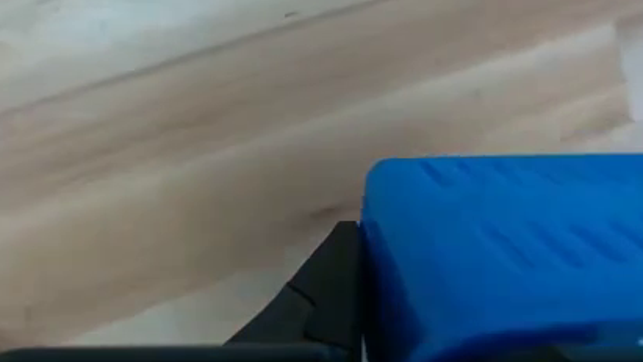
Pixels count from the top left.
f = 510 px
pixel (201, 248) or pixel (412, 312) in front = pixel (412, 312)
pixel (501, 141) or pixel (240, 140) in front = pixel (240, 140)
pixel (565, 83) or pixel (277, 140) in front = pixel (277, 140)
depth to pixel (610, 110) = 21 centimeters
